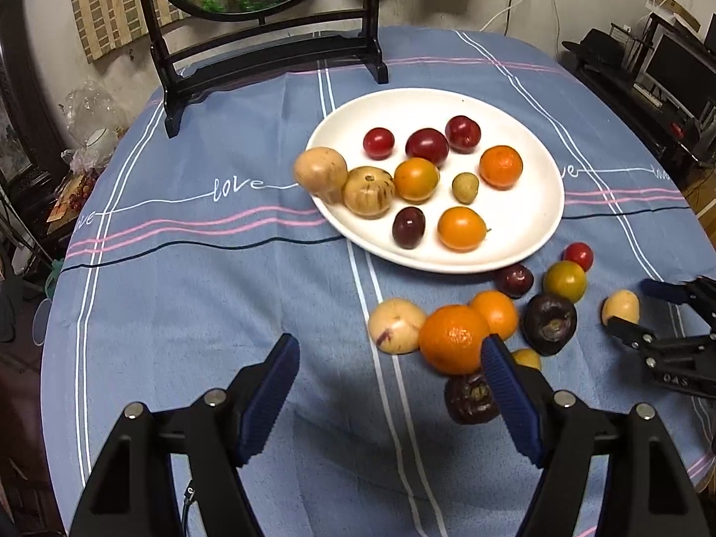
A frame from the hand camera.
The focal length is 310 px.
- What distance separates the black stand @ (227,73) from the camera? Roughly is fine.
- Around 38 centimetres.
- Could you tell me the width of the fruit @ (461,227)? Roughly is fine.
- Just about 4 centimetres.
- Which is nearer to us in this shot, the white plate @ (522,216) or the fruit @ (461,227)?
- The fruit, I think.
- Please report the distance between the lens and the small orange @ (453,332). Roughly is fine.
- Estimated at 17 centimetres.
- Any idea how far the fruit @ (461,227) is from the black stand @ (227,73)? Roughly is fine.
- Straight line: 44 centimetres.
